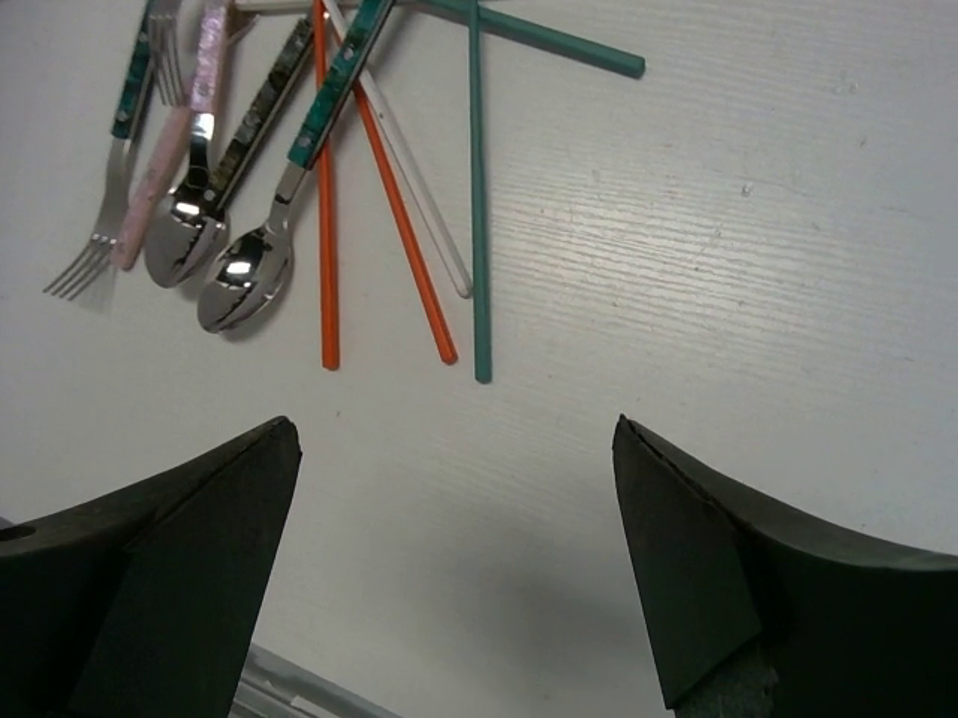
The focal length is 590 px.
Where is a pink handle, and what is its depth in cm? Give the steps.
Pixel: (171, 145)
Endpoints: (118, 267), (188, 106)
Size in pixels = √((188 − 118)² + (267 − 106)²) = 176 px
Real size ≈ 10.0 cm
Distance from the camera = focal length × real size / size in pixels = 590 × 10.0 / 176 = 33.5 cm
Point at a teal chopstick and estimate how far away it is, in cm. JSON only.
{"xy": [536, 36], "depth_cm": 27.2}
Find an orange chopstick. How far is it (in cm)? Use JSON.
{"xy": [324, 178], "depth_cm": 29.7}
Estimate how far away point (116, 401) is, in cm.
34.4
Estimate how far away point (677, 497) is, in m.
0.10
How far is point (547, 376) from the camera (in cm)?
27.2
